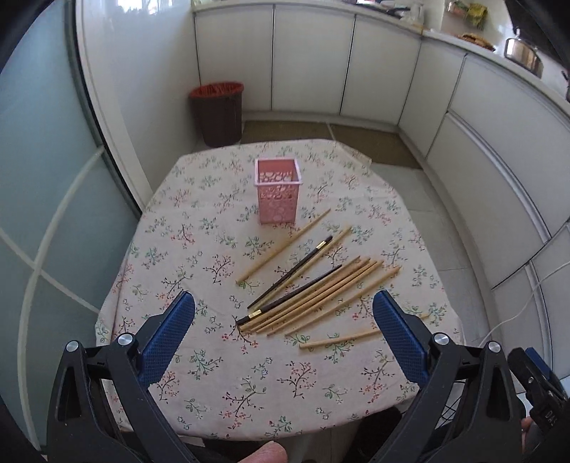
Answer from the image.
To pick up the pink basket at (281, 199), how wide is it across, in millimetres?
Around 67 millimetres.
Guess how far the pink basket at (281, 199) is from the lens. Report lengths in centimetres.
Around 37.1 centimetres.
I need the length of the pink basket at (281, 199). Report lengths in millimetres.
Around 119 millimetres.
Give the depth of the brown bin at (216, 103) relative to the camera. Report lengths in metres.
Around 0.809 metres.
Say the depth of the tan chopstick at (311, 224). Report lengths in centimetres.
Around 41.8 centimetres.
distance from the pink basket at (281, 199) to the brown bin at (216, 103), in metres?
Around 0.733 metres.
